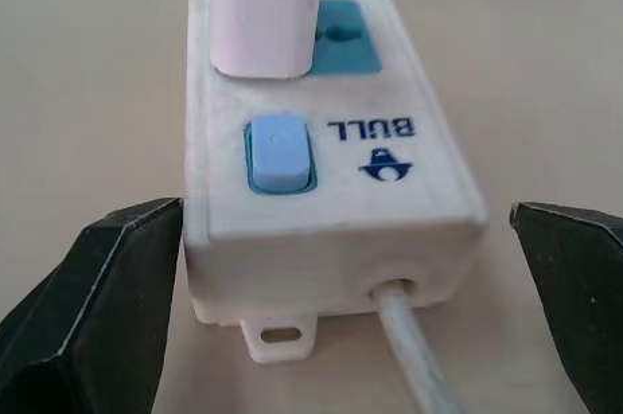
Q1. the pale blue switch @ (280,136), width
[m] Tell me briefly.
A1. A grasp on the pale blue switch @ (280,136) requires a jaw opening of about 0.01 meters.

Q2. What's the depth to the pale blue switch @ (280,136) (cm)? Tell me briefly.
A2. The depth of the pale blue switch @ (280,136) is 10 centimeters.

